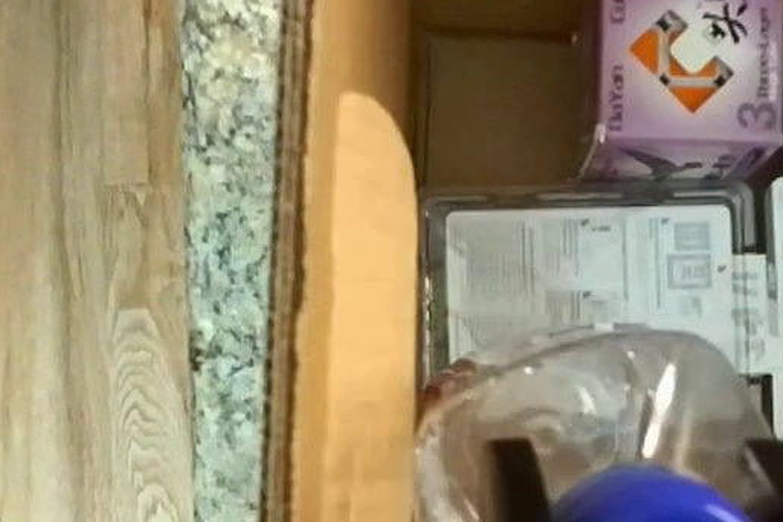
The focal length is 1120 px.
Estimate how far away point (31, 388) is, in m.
1.312
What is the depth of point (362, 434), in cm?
21.9
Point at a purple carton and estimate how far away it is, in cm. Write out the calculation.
Position in the image: (686, 17)
Edges: (589, 70), (778, 72)
Size in the image = sqrt((778 - 589)^2 + (72 - 70)^2) = 189 px
True size: about 6.2 cm
Depth = focal length * true size / size in the image = 1120 * 6.2 / 189 = 36.7 cm
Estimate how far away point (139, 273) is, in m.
1.319
